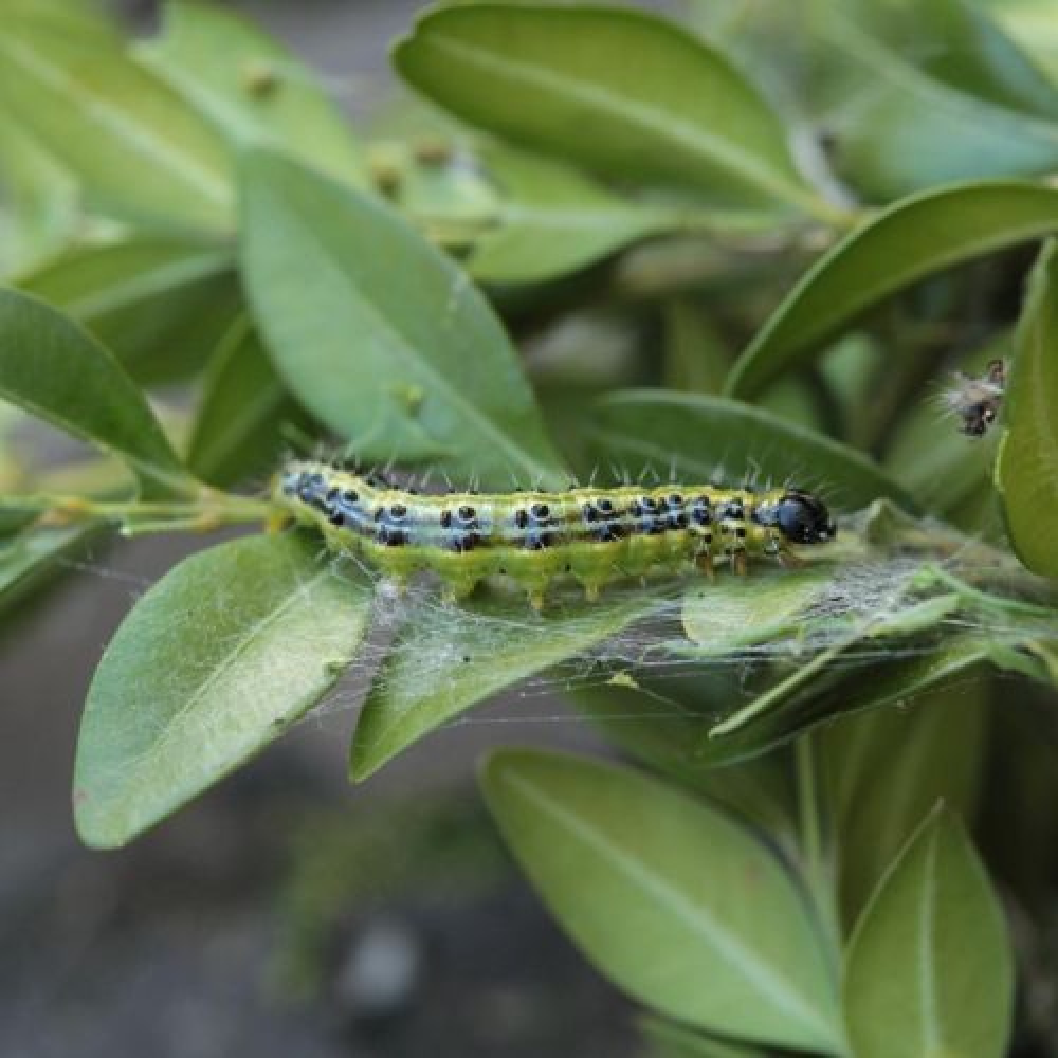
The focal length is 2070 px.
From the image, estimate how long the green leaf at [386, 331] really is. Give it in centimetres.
2.7 cm
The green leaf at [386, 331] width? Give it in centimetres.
1.2 cm
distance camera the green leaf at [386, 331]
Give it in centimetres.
12.6 cm
